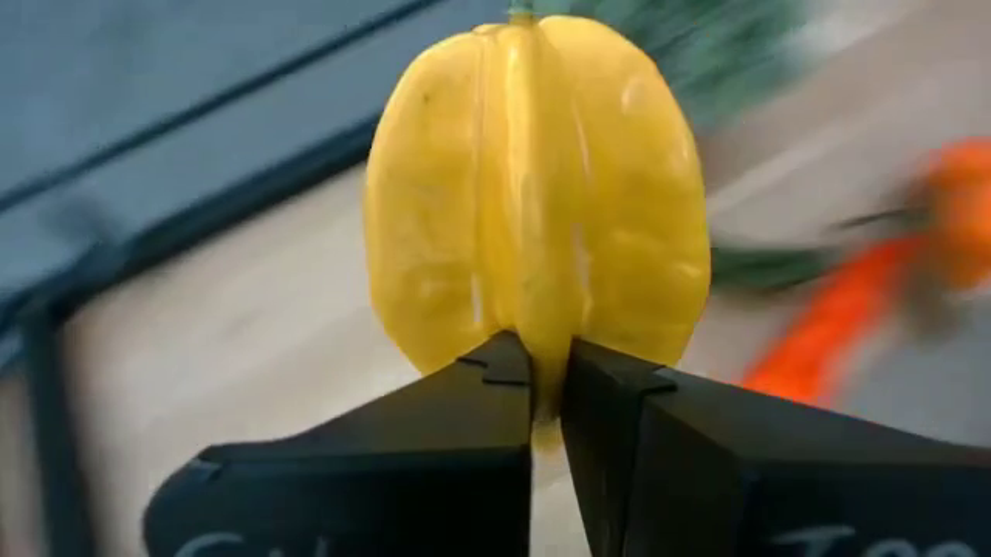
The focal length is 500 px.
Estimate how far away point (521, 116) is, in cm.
9.2
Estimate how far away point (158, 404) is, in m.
0.262
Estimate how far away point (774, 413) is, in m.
0.056
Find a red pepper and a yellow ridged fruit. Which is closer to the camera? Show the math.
Red pepper: pixel (793, 372), depth ≈ 23.0 cm
Yellow ridged fruit: pixel (538, 239), depth ≈ 9.2 cm
Depths: 9.2 < 23.0
Answer: yellow ridged fruit
